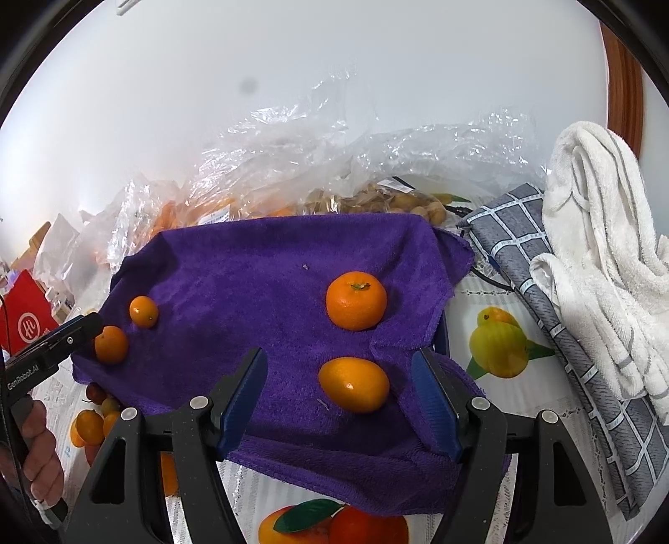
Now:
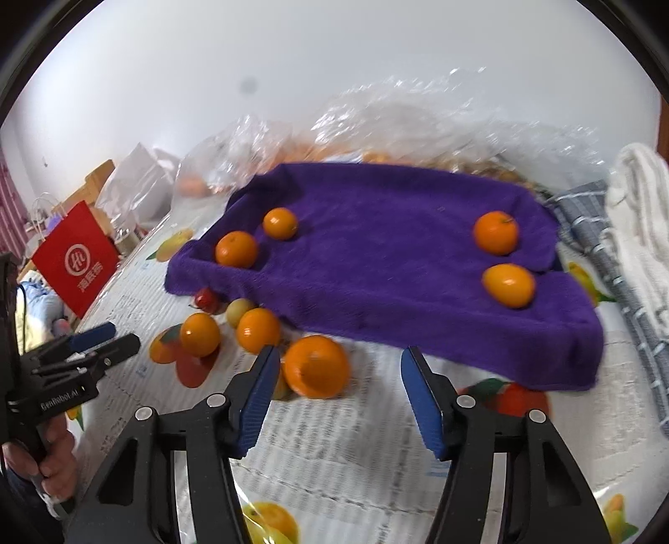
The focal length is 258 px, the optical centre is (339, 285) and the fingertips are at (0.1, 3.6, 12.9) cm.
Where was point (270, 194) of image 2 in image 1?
[145, 272]
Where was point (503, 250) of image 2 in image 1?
[362, 325]
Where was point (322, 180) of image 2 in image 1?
[192, 248]
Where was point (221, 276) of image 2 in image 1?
[96, 375]
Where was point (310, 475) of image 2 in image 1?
out of view
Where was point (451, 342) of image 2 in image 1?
[268, 461]
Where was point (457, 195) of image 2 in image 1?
[327, 244]
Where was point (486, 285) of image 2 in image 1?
[324, 386]
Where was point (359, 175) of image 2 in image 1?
[224, 236]
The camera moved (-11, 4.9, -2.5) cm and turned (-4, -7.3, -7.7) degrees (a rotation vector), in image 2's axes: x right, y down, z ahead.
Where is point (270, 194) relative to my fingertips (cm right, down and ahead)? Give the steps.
Match in image 1: (145, 272)
Lens distortion: too large to triangulate
Depth ≈ 29.5 cm
Right of the camera ≈ -8.5 cm
Down from the camera ≈ -11.1 cm
Offset = (right, down, depth) - fingertips = (-8.5, -11.1, 29.5) - (0.1, 3.6, 12.9) = (-8.6, -14.7, 16.6) cm
Between the fingers? no
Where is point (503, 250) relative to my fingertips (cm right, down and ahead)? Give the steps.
Match in image 1: (362, 325)
Lens distortion: too large to triangulate
Depth ≈ 19.3 cm
Right of the camera ≈ 14.4 cm
Down from the camera ≈ -3.0 cm
Offset = (right, down, depth) - fingertips = (14.4, -3.0, 19.3) - (0.1, 3.6, 12.9) = (14.3, -6.6, 6.4) cm
Between the fingers? no
